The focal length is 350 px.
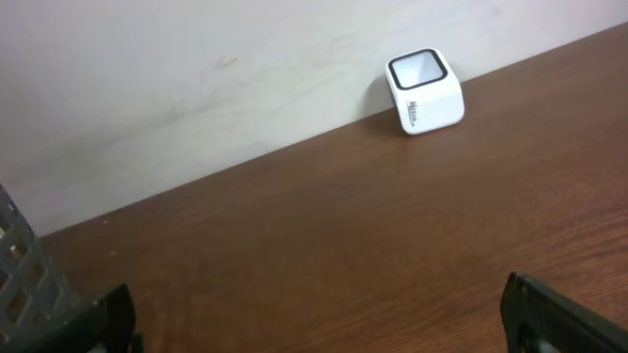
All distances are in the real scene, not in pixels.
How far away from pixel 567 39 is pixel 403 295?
0.603 m

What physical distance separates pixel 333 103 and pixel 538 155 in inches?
13.14

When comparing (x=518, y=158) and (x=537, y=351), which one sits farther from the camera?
(x=518, y=158)

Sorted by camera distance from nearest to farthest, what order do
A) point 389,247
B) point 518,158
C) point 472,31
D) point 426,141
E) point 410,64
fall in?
point 389,247 → point 518,158 → point 426,141 → point 410,64 → point 472,31

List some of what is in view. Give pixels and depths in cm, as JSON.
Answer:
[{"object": "white barcode scanner", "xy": [425, 91], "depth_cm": 48.9}]

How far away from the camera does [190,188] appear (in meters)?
0.612

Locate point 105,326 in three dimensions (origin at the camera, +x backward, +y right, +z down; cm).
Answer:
(-7.6, -4.7, 3.4)

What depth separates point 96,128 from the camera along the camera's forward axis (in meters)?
0.589

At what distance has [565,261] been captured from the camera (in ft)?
0.881

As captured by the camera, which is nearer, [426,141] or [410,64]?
[426,141]

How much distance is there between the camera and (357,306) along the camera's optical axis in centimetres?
29.5

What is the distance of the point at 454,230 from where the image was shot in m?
0.331

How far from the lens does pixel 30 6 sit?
19.65 inches

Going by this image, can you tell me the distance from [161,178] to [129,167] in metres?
0.058

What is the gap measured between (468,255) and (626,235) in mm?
116

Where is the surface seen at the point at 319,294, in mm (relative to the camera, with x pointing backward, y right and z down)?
(-319, 5, 109)

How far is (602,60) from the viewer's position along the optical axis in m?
0.522

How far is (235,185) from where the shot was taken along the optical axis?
0.567m
